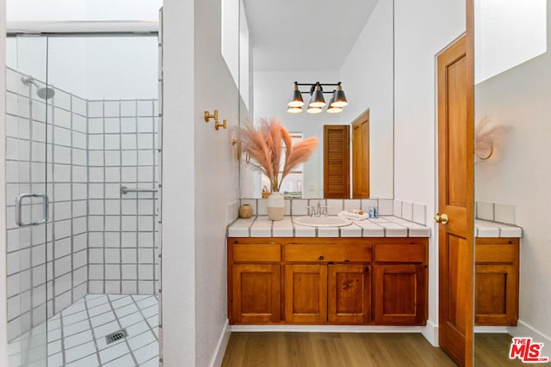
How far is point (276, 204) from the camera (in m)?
2.38
